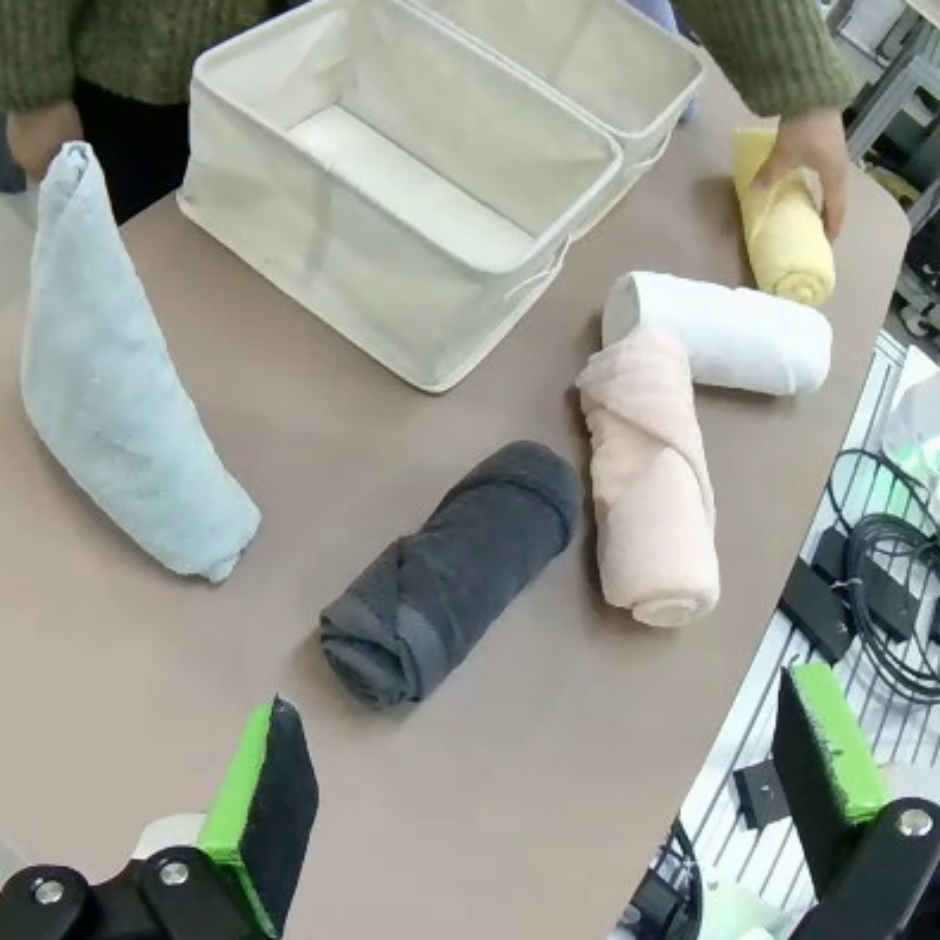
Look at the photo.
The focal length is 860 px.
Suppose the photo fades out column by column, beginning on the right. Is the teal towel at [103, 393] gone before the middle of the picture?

no

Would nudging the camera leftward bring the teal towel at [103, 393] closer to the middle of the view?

yes

